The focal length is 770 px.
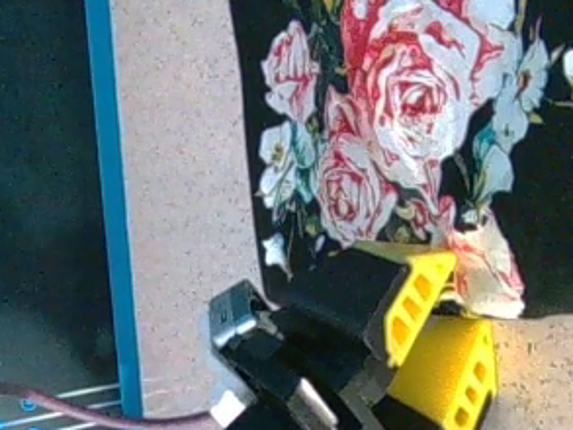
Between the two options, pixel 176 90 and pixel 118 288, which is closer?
pixel 176 90

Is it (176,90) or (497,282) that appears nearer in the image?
(497,282)

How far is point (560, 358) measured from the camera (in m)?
0.305

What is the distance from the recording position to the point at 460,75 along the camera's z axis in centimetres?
29.7

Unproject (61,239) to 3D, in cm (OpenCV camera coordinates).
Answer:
(-22.6, 2.5, 75.7)

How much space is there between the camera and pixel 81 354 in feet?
2.525

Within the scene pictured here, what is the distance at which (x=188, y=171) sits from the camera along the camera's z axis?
0.579m

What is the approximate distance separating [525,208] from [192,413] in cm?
40.7

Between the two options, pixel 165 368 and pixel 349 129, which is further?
pixel 165 368

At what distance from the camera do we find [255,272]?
0.505 metres

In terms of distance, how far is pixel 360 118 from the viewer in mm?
345

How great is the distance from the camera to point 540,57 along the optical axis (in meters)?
0.269

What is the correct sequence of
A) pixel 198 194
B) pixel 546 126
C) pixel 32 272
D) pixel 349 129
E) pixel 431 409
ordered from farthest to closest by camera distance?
pixel 32 272 → pixel 198 194 → pixel 349 129 → pixel 431 409 → pixel 546 126

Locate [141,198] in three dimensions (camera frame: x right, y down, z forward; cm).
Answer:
(-12.6, -1.4, 66.2)

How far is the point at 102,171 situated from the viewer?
0.774 metres

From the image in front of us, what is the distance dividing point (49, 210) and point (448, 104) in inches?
21.21

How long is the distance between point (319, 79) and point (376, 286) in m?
0.130

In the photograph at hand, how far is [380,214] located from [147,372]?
1.361ft

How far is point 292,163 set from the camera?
406 millimetres

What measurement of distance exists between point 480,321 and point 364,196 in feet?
0.247

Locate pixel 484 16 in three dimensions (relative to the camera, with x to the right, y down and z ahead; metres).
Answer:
(0.070, -0.071, 0.288)

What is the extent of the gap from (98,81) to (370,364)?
56.0 cm

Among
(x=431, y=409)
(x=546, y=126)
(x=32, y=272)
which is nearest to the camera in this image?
(x=546, y=126)
